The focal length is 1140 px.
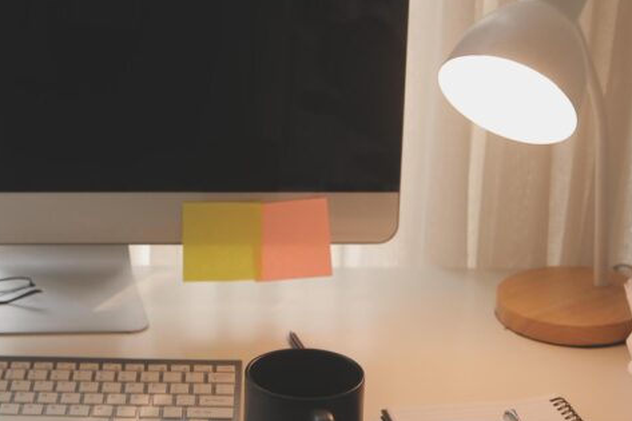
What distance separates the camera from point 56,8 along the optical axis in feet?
3.47

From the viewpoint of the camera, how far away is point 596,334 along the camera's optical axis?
1.17 metres

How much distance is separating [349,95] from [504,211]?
393mm

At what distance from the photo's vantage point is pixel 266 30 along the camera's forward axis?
109cm

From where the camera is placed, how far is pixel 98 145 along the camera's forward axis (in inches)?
43.2

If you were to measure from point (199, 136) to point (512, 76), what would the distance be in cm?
32

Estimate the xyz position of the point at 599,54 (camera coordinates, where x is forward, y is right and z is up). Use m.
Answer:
(1.39, 0.35, 0.19)

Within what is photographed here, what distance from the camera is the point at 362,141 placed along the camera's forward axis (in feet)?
3.71

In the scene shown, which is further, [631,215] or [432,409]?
[631,215]

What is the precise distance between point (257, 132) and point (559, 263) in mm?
527

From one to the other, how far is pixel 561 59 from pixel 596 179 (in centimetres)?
24

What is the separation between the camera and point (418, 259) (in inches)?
57.3

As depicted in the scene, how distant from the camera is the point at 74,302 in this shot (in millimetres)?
1170

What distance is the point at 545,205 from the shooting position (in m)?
1.43

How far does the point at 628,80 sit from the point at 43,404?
81cm

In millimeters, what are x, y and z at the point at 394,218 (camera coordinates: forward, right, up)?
(1161, 80, -8)

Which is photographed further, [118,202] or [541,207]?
[541,207]

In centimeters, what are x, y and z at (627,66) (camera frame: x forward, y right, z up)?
(139, 38, 18)

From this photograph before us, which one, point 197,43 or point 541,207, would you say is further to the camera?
point 541,207

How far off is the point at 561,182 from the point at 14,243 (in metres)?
0.68

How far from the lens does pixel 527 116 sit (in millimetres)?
1164
